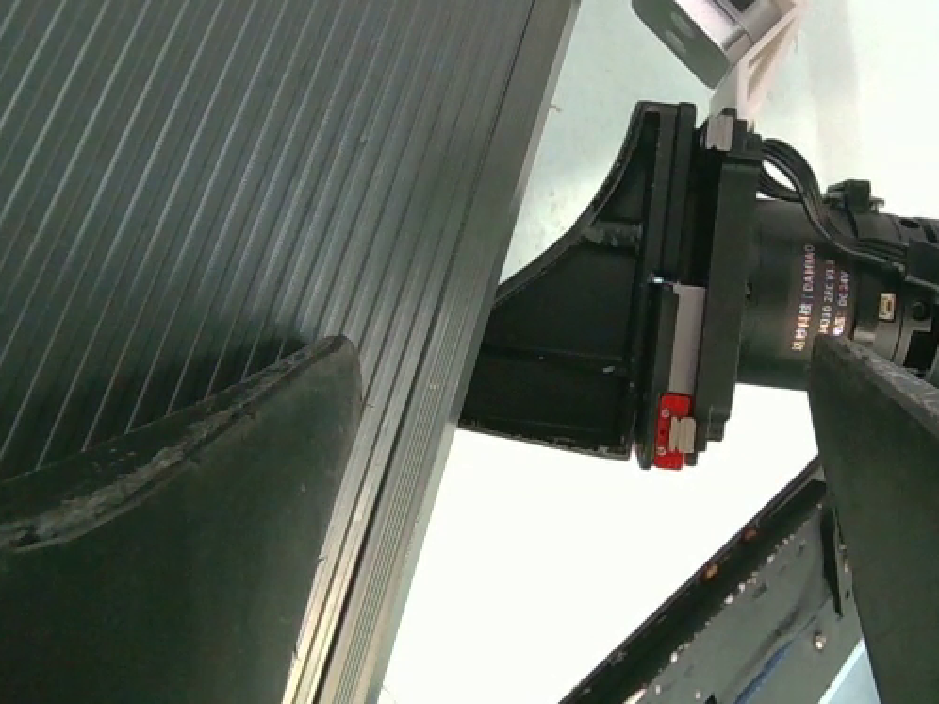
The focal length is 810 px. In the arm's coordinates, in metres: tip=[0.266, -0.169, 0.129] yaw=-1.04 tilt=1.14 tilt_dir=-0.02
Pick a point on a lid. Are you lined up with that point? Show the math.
Lid: pixel (138, 83)
Going straight down, the gripper lands at: (465, 341)
Error right in the image: about -0.064 m
Error up in the image: about 0.045 m
Image right, in the arm's axes = (cos(yaw), sin(yaw)) = (cos(-1.04), sin(-1.04)) = (0.506, -0.862)
Image up, in the arm's axes = (-sin(yaw), cos(yaw)) = (0.862, 0.506)
Move = error right * image right + error up * image up = -0.064 * (0.506, -0.862) + 0.045 * (0.862, 0.506) = (0.006, 0.078) m
New position = tip + move = (0.266, -0.169) + (0.006, 0.078) = (0.272, -0.091) m
Distance to move = sqrt(0.006^2 + 0.078^2) = 0.078 m
Lined up (within 0.02 m)? 0.078 >= 0.02, so no
